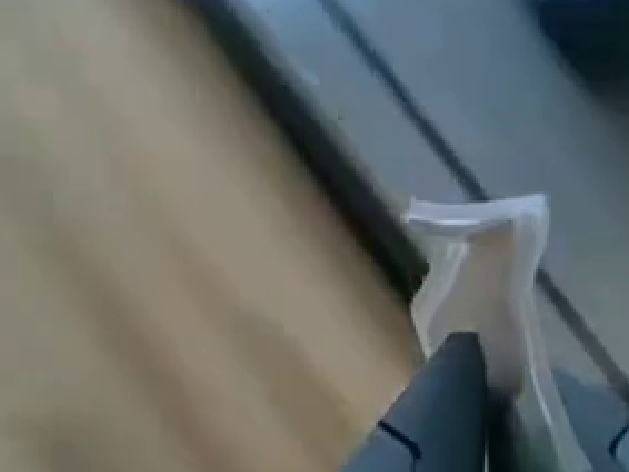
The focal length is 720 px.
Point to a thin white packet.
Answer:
(492, 281)

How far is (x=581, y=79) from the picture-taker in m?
2.668

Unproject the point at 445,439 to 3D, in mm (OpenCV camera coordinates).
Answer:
(13, 20, 71)

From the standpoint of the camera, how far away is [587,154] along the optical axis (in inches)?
93.64

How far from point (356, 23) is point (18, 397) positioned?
6.630 feet

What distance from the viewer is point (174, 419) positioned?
0.292 m

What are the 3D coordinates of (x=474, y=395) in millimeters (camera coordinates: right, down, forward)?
(19, 18, 82)

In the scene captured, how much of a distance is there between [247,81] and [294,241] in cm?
10.6

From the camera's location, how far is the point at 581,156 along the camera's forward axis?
234.3 centimetres

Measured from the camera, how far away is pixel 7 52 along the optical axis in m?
0.359

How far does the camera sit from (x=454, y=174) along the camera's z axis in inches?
77.90

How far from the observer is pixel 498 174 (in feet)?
6.764

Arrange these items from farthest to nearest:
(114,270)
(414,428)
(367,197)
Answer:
(367,197)
(114,270)
(414,428)

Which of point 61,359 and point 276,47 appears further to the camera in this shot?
point 276,47

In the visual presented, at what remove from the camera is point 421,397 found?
0.268 ft

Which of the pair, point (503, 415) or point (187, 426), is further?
point (187, 426)

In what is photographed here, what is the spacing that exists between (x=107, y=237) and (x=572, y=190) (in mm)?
2082

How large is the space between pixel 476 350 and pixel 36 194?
266 millimetres
